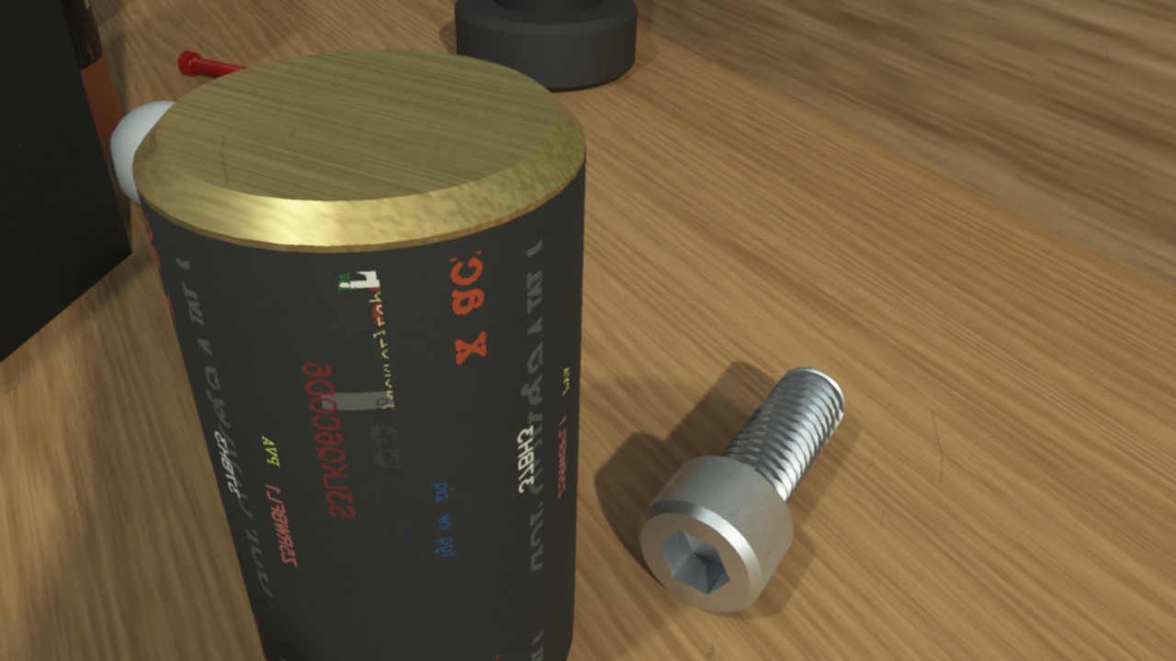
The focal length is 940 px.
Query: Length of the straight line joining pixel [802, 214] and the can @ [383, 345]?
Result: It comes to 28.4 centimeters.
Query: The can @ [383, 345] is how far from the camera?
Result: Maybe 12.5 centimeters.
Query: Could you tell me how far apart the bolt @ [740, 498] and pixel [494, 202] really are?
Result: approx 10.8 centimeters
Query: Quick one: the bolt @ [740, 498] nearer the lens than pixel [268, 399]? Reply YES or NO.
Result: NO
Query: Distance of pixel [802, 214] from the lens?
Result: About 38.1 centimeters.
Query: For this image, is the camera closer to pixel [1079, 602] or not, when compared with pixel [239, 105]? Reply YES or NO.
Result: NO
